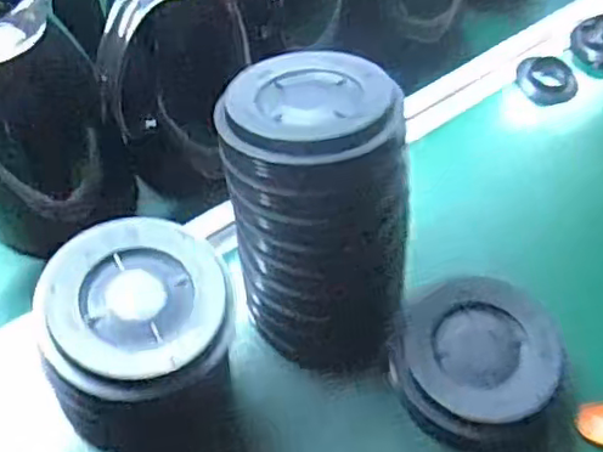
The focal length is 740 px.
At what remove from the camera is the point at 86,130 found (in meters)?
0.57

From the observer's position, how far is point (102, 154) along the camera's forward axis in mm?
593

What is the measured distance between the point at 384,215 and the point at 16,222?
29.0cm

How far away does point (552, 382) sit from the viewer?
0.51 m

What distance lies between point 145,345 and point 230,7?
27.1 centimetres

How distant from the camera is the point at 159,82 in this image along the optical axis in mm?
572

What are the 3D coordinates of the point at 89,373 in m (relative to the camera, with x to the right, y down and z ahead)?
(-0.124, 0.087, 0.436)

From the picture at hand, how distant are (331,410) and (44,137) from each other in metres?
0.29

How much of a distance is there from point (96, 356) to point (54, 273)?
0.06 m

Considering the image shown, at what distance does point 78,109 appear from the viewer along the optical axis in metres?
0.56

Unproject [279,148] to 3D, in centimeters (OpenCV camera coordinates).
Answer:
(-1.4, -4.9, 46.9)

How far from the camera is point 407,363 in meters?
0.52

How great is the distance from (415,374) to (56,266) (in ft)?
0.83

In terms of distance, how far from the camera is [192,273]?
0.47m

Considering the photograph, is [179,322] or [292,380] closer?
[179,322]

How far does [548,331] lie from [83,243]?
33.1 cm

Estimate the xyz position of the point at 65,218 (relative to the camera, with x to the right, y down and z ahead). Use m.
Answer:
(-0.192, -0.006, 0.602)

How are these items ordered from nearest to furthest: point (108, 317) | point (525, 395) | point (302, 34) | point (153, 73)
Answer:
point (108, 317) < point (525, 395) < point (153, 73) < point (302, 34)

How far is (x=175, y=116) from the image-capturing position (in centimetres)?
59.2

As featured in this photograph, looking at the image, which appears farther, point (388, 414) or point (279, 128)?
point (388, 414)

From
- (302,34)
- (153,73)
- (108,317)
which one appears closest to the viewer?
(108,317)

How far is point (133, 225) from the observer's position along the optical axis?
0.49 meters

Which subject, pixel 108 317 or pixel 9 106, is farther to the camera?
pixel 9 106
